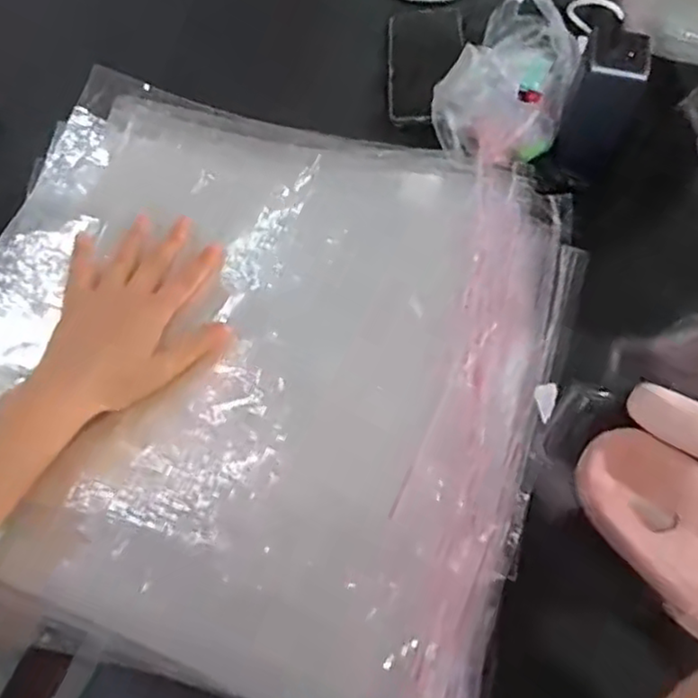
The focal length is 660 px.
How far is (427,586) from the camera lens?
0.433m

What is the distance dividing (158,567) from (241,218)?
26.5 cm

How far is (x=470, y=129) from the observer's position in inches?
21.96

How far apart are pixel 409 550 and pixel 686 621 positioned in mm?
170

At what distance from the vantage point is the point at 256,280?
0.526m

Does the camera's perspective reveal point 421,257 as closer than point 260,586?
No

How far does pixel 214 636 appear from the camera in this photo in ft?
1.488

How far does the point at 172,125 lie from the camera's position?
0.554 meters

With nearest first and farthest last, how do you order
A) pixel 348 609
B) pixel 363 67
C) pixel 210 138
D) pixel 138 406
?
pixel 348 609 → pixel 138 406 → pixel 210 138 → pixel 363 67

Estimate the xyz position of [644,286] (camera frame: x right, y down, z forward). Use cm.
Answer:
(25.2, -5.4, 54.8)

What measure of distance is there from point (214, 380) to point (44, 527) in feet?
0.471

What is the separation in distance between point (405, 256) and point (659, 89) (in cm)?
34.3

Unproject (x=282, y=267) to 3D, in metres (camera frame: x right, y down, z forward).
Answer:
(-0.053, -0.068, 0.529)

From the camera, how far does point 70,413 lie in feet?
1.611

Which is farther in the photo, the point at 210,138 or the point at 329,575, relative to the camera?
the point at 210,138

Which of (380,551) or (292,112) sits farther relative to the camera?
(292,112)

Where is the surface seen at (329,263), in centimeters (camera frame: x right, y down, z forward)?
(-1.5, -7.0, 52.2)

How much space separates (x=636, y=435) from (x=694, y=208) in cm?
20.9

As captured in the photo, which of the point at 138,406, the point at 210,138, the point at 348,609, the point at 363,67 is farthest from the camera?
the point at 363,67

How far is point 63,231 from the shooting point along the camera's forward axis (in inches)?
21.35

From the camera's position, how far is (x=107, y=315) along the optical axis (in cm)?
51.3

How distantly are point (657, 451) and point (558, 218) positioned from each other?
0.608ft

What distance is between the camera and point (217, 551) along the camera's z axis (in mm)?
470
